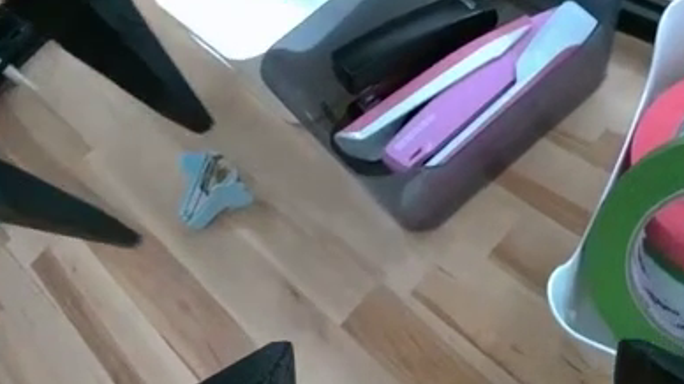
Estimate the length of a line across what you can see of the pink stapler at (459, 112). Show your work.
Real size ≈ 15.5 cm
Edge pixels: (394, 170), (581, 7)
Size in the image = √((581 − 394)² + (170 − 7)²) = 248 px
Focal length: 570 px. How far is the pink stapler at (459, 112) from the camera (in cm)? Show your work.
Depth = focal length × real size / size in the image = 570 × 15.5 / 248 = 35.6 cm
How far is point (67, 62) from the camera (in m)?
0.553
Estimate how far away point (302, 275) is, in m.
0.386
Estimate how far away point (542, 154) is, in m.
0.370
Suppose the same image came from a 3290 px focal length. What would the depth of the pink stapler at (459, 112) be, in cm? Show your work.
Depth = focal length × real size / size in the image = 3290 × 15.5 / 248 = 205.6 cm
